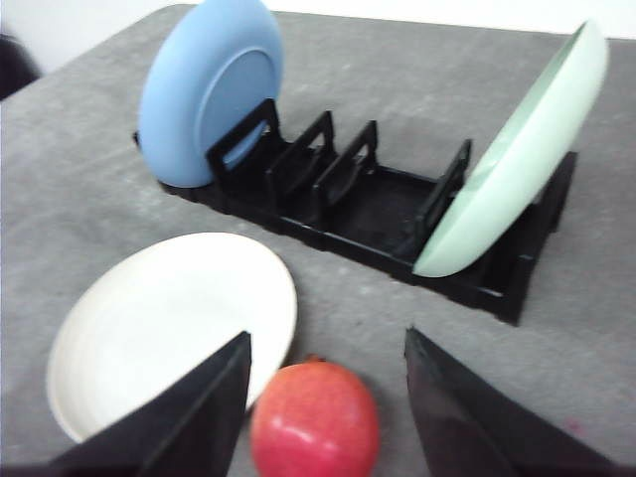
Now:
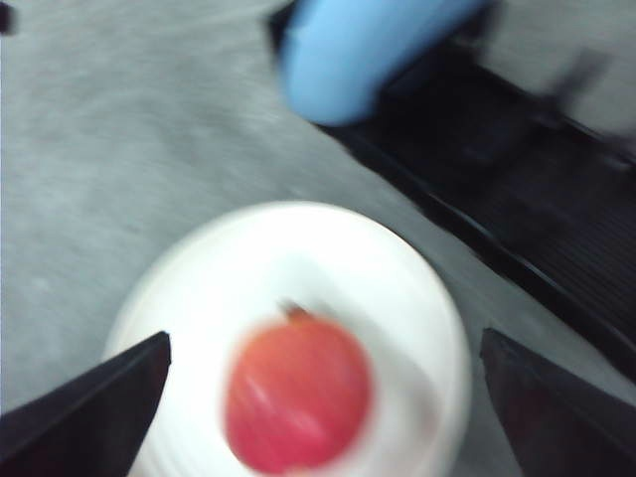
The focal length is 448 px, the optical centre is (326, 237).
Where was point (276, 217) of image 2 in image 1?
[164, 250]
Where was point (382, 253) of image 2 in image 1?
[237, 251]
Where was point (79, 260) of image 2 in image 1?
[20, 324]
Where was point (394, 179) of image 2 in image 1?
[241, 213]
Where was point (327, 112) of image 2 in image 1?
[183, 175]
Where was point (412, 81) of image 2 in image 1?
[241, 157]
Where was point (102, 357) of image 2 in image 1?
[46, 378]
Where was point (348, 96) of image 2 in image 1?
[192, 161]
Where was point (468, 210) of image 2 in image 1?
[285, 213]
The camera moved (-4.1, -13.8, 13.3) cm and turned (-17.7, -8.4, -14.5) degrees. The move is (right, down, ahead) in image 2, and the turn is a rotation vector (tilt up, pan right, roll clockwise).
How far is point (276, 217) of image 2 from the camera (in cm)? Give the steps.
Match in image 1: (164, 250)
Lens distortion: small
Corrected for the turn = (164, 250) rotated by (17.7, 8.4, 14.5) degrees = (248, 78)
Parallax in y = 78 - 217 = -139 px
Pixels from centre = 78 - 237 = -159 px
Depth = (focal length · move down - pixels from centre · move ahead) / parallax = (448 · (-13.8) - (-159) · 13.3) / (-139) = (-6182.4 - (-2114.7)) / (-139) = -4067.7 / (-139) = 29.3 cm
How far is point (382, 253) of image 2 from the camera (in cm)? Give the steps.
Match in image 1: (237, 251)
Lens distortion: small
Corrected for the turn = (237, 251) rotated by (17.7, 8.4, 14.5) degrees = (318, 96)
Parallax in y = 96 - 253 = -157 px
Pixels from centre = 96 - 237 = -141 px
Depth = (focal length · move down - pixels from centre · move ahead) / parallax = (448 · (-13.8) - (-141) · 13.3) / (-157) = (-6182.4 - (-1875.3)) / (-157) = -4307.1 / (-157) = 27.4 cm
